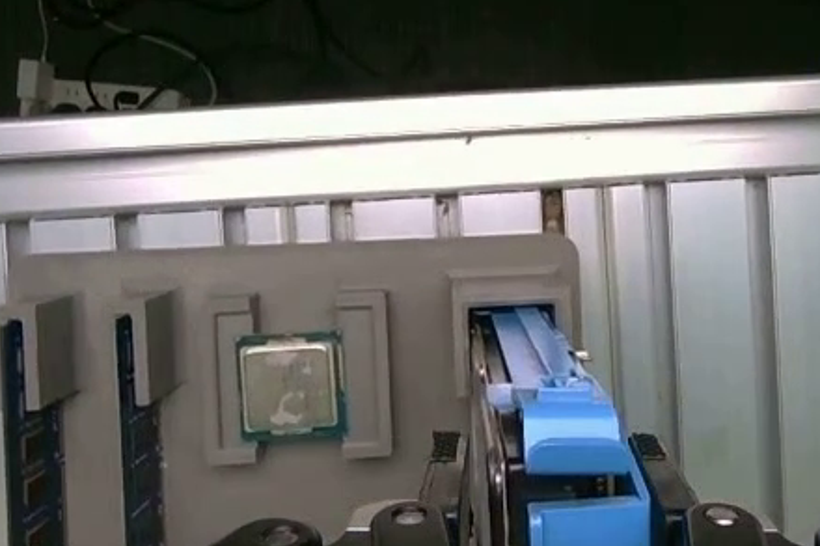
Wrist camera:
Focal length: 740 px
**Check this for me: is the processor chip wider than 2 centimeters? Yes or no?**
Yes.

**To end up at the grey parts holder near <176, 284>, does the disk have to move farther from the camera or closer to it?**
Farther.

**For the disk to end up horizontally centred in the image, which way sideways does it need to move?**
Left.

